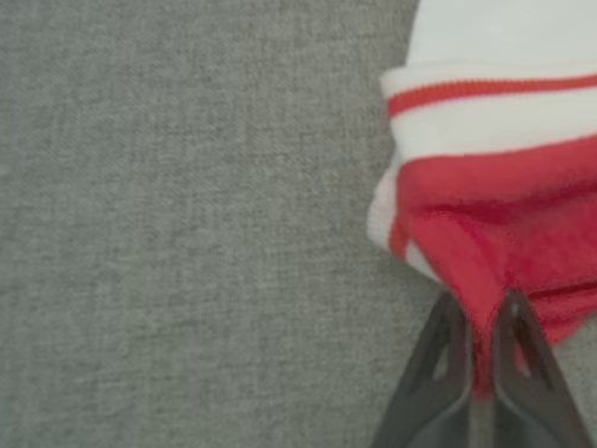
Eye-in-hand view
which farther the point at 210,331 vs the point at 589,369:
point at 210,331
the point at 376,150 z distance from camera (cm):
12.0
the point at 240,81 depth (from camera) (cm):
13.6
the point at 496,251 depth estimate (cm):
9.9
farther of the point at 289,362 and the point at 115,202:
point at 115,202
